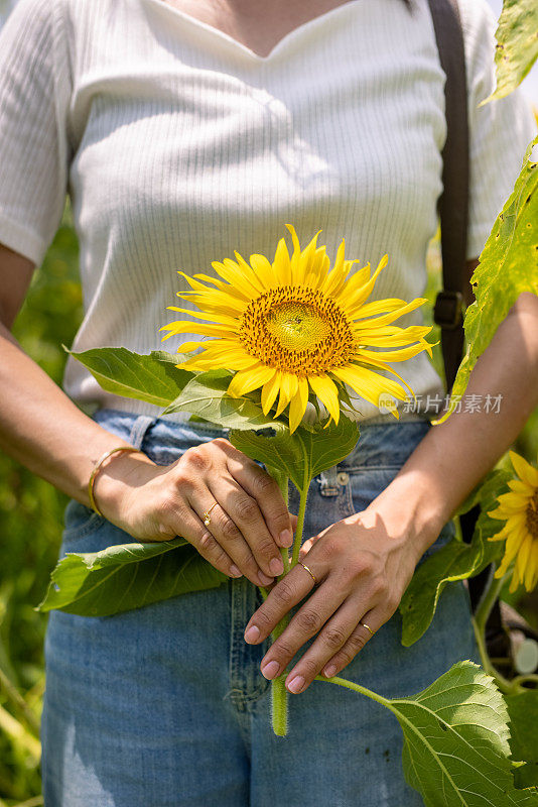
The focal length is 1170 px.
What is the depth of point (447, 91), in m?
1.187
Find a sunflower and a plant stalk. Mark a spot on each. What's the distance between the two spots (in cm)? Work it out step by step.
Sunflower: at (298, 329), depth ≈ 89.4 cm
Plant stalk: at (281, 625), depth ≈ 98.2 cm
Difference in the image plane ≈ 24.3 cm
Depth difference = 98.2 − 89.4 = 8.8 cm
Straight-line distance = √(difference in the image plane² + depth difference²) = √(24.3² + 8.8²) = 25.8 cm
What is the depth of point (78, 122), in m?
1.177
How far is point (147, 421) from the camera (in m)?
1.119
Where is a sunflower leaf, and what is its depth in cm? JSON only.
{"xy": [127, 578], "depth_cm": 106.9}
